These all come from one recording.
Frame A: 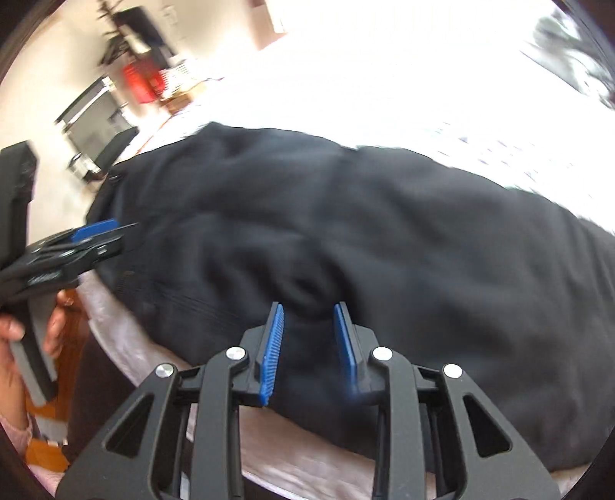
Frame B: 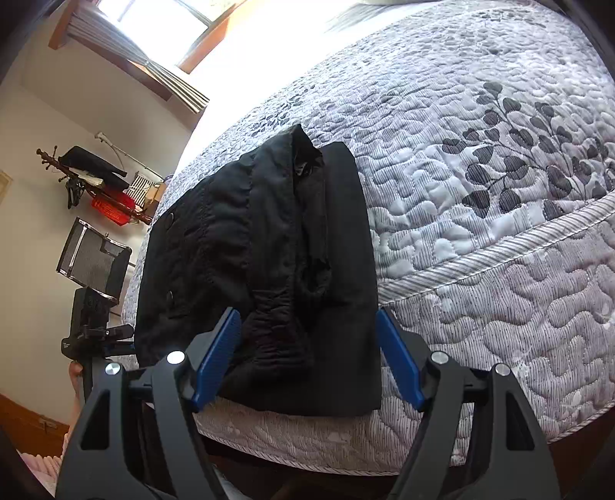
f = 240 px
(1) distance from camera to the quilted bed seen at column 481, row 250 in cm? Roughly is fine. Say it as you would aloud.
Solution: Thirteen centimetres.
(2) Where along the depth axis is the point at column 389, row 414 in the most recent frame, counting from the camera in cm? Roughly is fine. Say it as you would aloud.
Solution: Twelve centimetres.
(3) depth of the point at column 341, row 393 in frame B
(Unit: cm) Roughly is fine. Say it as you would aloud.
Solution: Twelve centimetres.
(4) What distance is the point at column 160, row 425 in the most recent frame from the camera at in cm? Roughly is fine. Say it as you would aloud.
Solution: Four centimetres.
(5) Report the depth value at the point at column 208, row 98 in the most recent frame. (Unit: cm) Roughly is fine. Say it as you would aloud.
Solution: One hundred fifty-nine centimetres.
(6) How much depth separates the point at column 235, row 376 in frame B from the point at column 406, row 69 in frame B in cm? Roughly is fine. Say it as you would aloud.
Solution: Eleven centimetres.
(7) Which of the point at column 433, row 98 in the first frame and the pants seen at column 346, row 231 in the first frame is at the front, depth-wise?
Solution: The pants seen at column 346, row 231 in the first frame.
